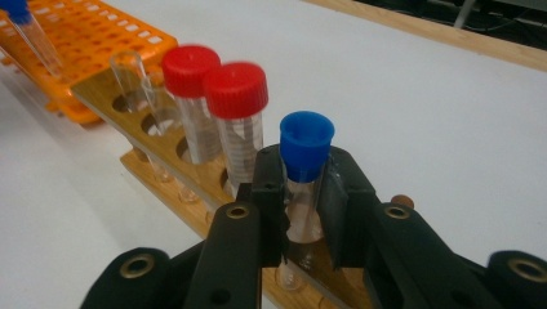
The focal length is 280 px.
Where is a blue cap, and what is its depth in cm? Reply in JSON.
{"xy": [306, 128], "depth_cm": 7.7}
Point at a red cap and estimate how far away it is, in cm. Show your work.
Position in the image: (234, 83)
Endpoints: (205, 95), (266, 86)
Size in pixels = √((266 − 205)² + (95 − 86)²) = 62 px
True size ≈ 2.0 cm
Distance = focal length × true size ÷ size in pixels = 280 × 2.0 ÷ 62 = 9.0 cm
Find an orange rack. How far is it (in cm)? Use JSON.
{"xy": [92, 31], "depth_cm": 30.5}
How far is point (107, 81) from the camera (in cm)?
17.3
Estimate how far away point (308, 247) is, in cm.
9.0
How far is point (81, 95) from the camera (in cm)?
16.5
